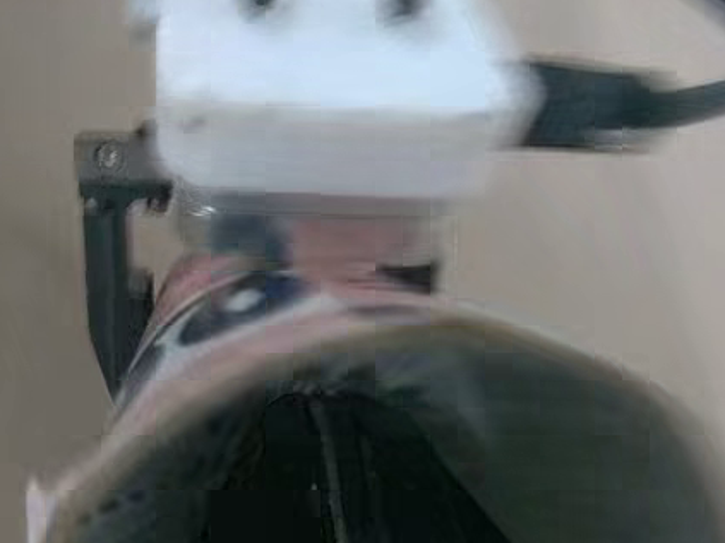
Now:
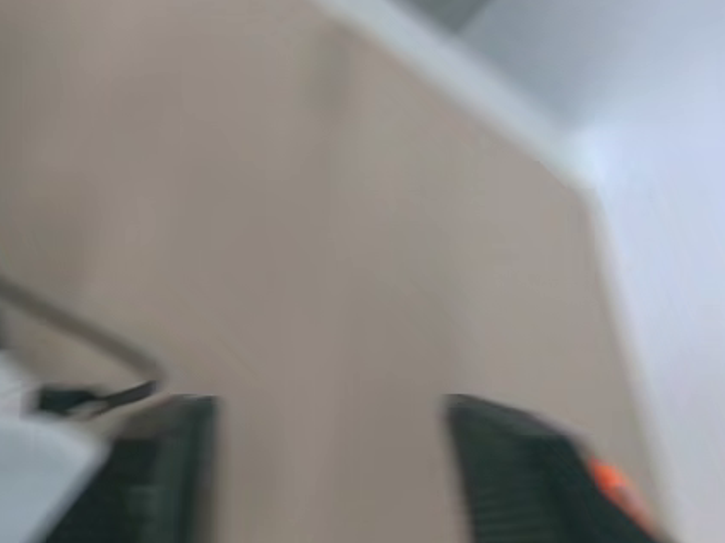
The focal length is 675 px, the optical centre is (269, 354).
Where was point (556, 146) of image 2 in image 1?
out of view
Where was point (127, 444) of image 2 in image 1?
on the gripper
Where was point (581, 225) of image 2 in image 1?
out of view
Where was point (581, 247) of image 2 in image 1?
out of view
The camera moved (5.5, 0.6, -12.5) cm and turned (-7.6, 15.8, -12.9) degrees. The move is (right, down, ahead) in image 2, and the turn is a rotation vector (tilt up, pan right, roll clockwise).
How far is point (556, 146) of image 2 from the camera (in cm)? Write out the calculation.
In image 1: out of view, so can't triangulate
Depth ≈ 77.9 cm
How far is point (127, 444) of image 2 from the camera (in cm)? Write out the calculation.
In image 1: it moves with the camera, so can't triangulate
Depth ≈ 7.5 cm
